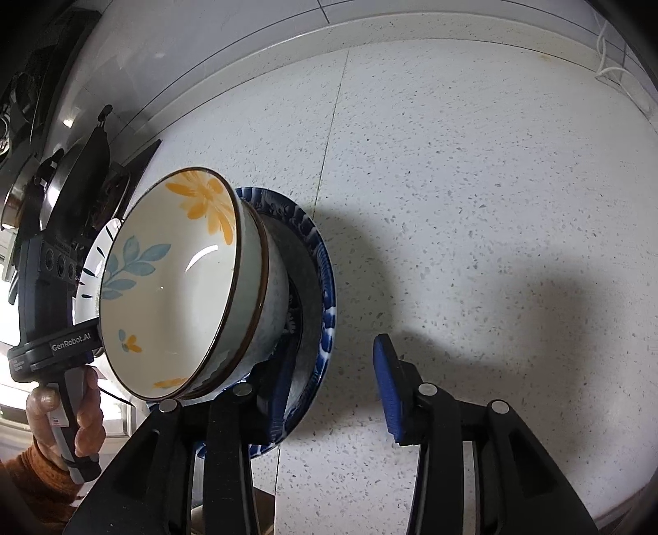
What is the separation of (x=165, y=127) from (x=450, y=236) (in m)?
0.577

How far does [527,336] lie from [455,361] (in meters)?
0.043

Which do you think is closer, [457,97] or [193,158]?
[457,97]

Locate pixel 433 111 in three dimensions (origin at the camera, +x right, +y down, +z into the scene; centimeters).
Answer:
(8.4, -13.4, 16.1)

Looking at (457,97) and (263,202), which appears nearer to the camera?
(263,202)

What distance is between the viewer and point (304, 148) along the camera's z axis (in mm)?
193

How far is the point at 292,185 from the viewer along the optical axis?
18.2 cm

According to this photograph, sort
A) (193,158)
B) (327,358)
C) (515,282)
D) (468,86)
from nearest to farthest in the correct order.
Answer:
(327,358)
(515,282)
(468,86)
(193,158)

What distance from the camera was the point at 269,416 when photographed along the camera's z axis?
0.224 ft

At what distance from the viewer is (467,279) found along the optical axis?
121 millimetres

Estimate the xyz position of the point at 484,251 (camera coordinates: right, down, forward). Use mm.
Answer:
(85, -14, 121)

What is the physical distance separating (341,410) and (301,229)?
9.6 cm

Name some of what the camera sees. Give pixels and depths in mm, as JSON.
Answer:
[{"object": "flowered bowl", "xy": [173, 287], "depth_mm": 150}, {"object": "speckled counter", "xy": [473, 184], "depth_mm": 134}]

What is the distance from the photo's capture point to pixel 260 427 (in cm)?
6.4

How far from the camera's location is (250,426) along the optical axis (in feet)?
0.210

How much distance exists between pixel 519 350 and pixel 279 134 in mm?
255

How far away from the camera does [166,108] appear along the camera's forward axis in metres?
0.341

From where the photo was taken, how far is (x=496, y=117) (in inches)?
5.49
